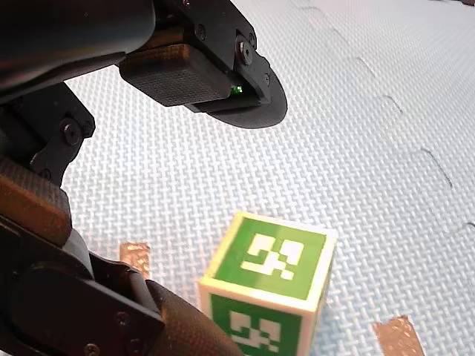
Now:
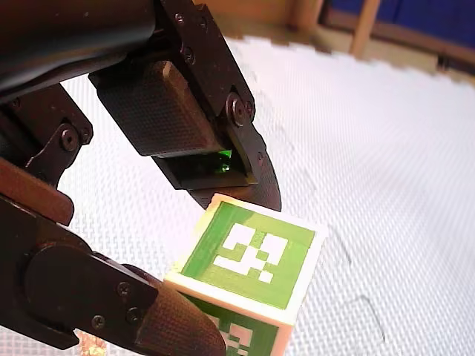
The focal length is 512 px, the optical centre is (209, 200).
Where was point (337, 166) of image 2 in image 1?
[413, 77]
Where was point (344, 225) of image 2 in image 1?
[432, 133]
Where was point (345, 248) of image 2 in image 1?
[437, 157]
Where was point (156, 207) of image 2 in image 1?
[215, 145]
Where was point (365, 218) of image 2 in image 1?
[453, 124]
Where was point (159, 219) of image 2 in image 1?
[219, 157]
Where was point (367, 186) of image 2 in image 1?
[449, 93]
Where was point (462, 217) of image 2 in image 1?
out of view
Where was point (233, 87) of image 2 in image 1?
moved
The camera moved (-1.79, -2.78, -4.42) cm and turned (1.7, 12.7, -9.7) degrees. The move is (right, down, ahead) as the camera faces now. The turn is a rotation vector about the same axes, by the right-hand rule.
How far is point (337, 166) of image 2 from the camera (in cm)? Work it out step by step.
In image 1: (413, 77)
Lens distortion: too large to triangulate
Depth ≈ 36.4 cm
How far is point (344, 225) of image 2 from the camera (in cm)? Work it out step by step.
In image 1: (432, 133)
Lens distortion: too large to triangulate
Depth ≈ 31.1 cm
